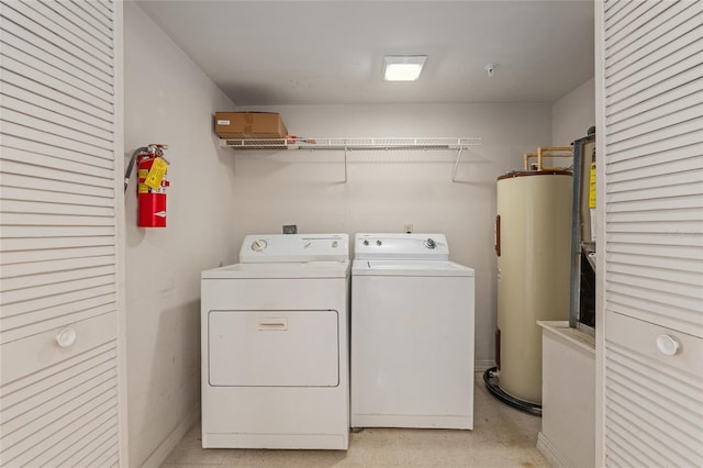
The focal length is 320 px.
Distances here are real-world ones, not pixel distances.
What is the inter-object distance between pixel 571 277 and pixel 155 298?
2.13m

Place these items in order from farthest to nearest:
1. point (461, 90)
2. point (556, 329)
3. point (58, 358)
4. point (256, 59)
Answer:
point (461, 90), point (256, 59), point (556, 329), point (58, 358)

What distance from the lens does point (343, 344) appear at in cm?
173

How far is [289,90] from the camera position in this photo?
253cm

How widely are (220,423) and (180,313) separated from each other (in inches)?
25.9

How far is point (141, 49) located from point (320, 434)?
2178 mm

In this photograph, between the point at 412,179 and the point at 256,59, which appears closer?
the point at 256,59

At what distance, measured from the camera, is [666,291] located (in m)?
0.82

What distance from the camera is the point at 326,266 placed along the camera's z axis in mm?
2035

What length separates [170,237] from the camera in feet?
5.95

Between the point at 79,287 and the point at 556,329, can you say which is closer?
the point at 79,287

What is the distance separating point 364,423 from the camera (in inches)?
76.0

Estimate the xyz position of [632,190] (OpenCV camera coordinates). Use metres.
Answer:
(0.80, -0.12, 0.92)

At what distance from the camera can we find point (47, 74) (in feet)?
2.72

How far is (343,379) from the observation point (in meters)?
1.72

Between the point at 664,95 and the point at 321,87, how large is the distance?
2087mm

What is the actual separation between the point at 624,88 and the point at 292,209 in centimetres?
233

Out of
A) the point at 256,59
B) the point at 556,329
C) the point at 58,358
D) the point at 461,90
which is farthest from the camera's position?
the point at 461,90

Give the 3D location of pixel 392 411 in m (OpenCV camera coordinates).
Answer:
(0.25, 1.06, 1.92)

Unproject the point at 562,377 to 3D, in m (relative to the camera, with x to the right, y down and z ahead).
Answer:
(1.03, 0.70, 1.56)

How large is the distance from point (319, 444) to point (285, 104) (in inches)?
100

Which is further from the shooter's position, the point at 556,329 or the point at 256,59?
the point at 256,59

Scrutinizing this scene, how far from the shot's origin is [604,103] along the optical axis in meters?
1.01
